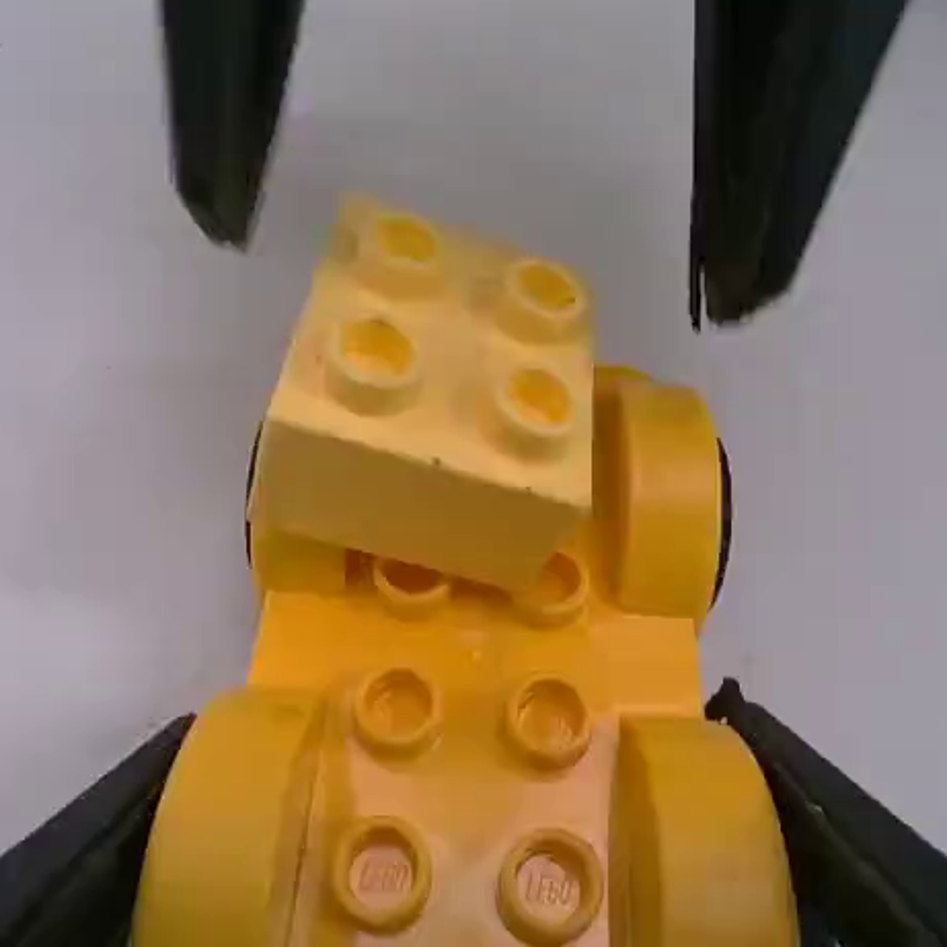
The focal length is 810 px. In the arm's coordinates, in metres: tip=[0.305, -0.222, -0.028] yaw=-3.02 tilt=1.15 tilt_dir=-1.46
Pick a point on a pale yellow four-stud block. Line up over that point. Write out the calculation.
Pale yellow four-stud block: at (438, 383)
Going straight down, the gripper lands at: (465, 753)
Offset right in the image ≈ -0.003 m
Offset up in the image ≈ 0.025 m
Image right, in the arm's axes = (cos(yaw), sin(yaw)) = (cos(-3.02), sin(-3.02)) = (-0.993, -0.121)
Image up, in the arm's axes = (-sin(yaw), cos(yaw)) = (0.121, -0.993)
Move = offset right · image right + offset up · image up = -0.003 · (-0.993, -0.121) + 0.025 · (0.121, -0.993) = (0.006, -0.024) m
Target = tip + move = (0.305, -0.222) + (0.006, -0.024) = (0.311, -0.246) m
Distance to move = √(0.006² + (-0.024)²) = 0.025 m
Lined up before the move (within 0.02 m)? 0.025 ≥ 0.02, so no
